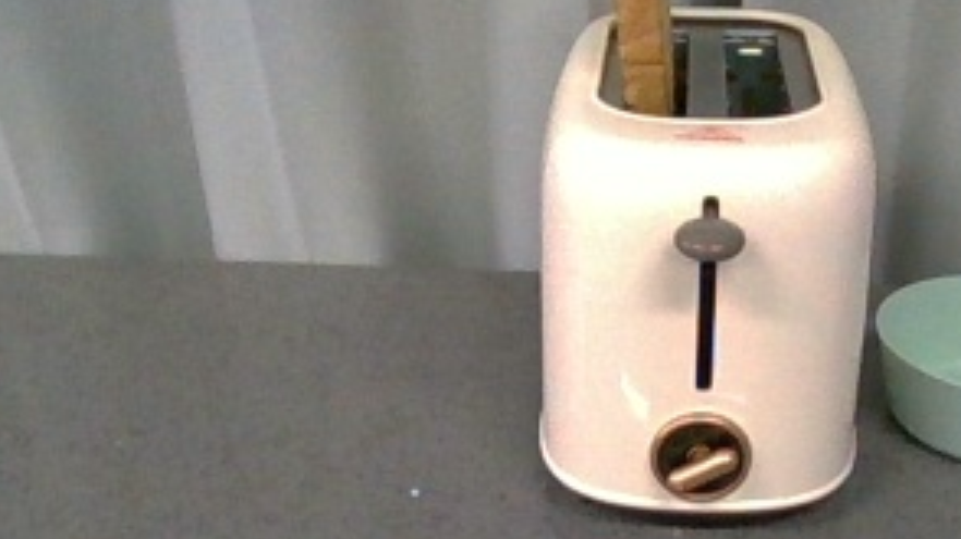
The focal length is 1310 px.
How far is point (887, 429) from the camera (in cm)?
62.5
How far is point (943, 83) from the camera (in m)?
0.701
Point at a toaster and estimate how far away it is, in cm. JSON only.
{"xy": [704, 227], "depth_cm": 45.2}
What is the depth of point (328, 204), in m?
0.741
